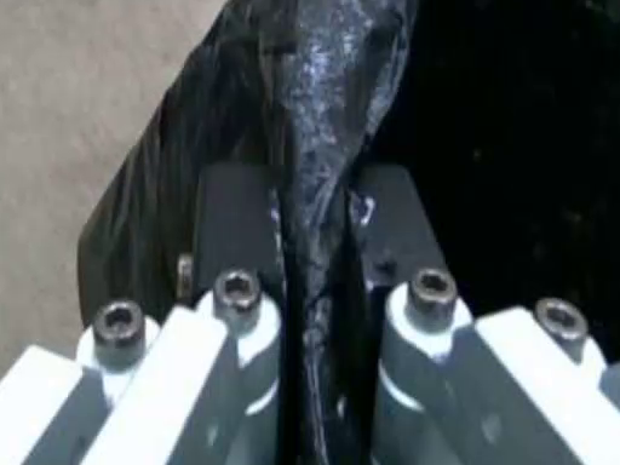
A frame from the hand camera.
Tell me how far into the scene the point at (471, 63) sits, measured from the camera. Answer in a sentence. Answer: The distance from the camera to the point at (471, 63) is 20.5cm.
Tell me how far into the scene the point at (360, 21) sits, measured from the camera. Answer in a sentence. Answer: The distance from the camera to the point at (360, 21) is 11.2cm.
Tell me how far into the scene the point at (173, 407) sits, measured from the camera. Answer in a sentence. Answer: The distance from the camera to the point at (173, 407) is 6.4cm.
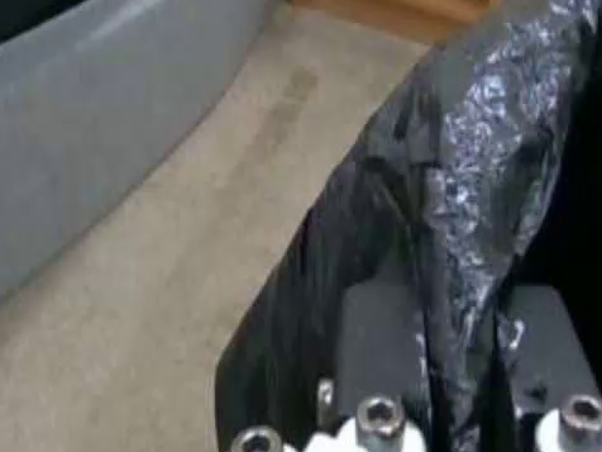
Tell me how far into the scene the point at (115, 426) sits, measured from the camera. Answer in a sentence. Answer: The distance from the camera to the point at (115, 426) is 60.4cm.
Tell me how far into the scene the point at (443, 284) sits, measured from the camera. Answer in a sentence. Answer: The distance from the camera to the point at (443, 284) is 9.8cm.
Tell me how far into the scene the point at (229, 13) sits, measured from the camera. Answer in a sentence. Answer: The distance from the camera to the point at (229, 13) is 96.2cm.
